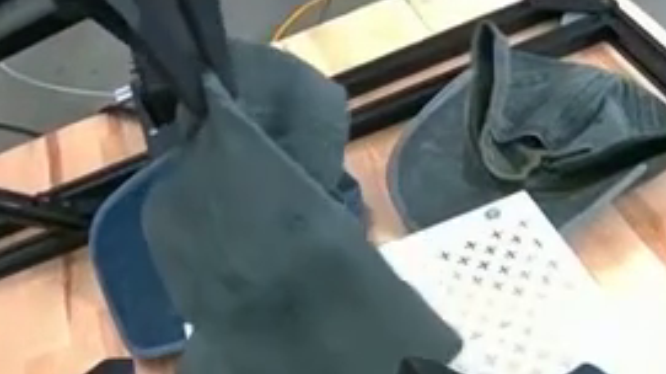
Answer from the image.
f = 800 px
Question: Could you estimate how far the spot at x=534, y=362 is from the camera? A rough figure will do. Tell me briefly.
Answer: The z-distance from the camera to the spot at x=534, y=362 is 41cm.

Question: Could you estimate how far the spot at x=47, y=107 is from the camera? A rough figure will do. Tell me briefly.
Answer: The z-distance from the camera to the spot at x=47, y=107 is 230cm.

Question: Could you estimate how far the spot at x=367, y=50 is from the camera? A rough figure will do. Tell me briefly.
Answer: The z-distance from the camera to the spot at x=367, y=50 is 82cm.

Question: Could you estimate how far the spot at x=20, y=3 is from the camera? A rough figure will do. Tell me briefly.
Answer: The z-distance from the camera to the spot at x=20, y=3 is 93cm.

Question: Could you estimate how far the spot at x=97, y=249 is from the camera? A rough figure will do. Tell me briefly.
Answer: The z-distance from the camera to the spot at x=97, y=249 is 65cm.

